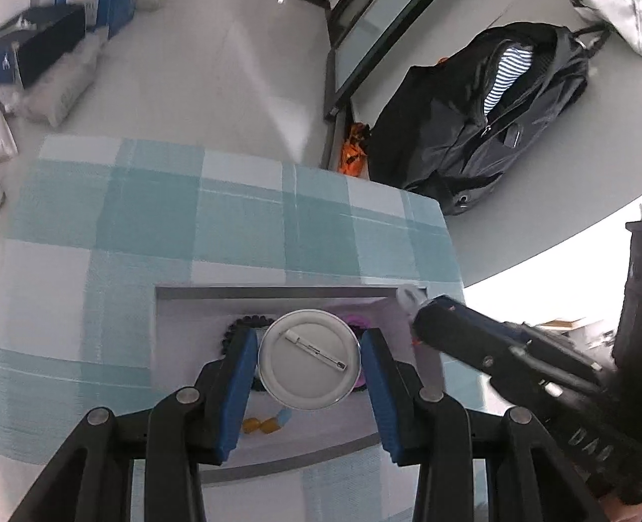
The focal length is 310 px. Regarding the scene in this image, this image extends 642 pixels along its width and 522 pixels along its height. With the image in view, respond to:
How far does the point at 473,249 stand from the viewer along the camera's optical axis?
20.62 inches

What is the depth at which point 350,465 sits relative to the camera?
20.0 centimetres

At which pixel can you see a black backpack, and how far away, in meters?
[498, 110], 0.369 meters

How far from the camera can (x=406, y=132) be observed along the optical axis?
48.5 centimetres

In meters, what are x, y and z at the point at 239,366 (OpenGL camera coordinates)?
(-0.025, -0.033, -0.091)

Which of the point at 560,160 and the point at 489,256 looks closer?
the point at 560,160

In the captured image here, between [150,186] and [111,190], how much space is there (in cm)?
3.2

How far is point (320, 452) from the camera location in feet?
0.502

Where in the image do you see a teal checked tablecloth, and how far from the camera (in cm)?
[147,220], 19.5 cm

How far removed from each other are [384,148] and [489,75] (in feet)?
0.943

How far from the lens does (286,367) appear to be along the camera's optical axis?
118 millimetres

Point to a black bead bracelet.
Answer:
(233, 329)

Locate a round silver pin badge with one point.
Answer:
(308, 360)

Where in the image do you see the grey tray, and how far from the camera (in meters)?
[277, 292], 0.171 meters

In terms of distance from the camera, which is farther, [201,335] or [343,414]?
[343,414]

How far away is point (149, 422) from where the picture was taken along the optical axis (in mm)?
60

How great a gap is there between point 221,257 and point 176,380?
0.092 metres

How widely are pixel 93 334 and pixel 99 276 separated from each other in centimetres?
3.9

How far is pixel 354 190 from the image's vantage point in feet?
1.013

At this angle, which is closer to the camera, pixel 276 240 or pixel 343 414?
pixel 343 414

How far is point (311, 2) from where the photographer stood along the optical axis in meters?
1.657

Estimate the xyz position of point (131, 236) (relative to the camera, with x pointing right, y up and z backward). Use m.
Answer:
(-0.131, 0.017, -0.184)
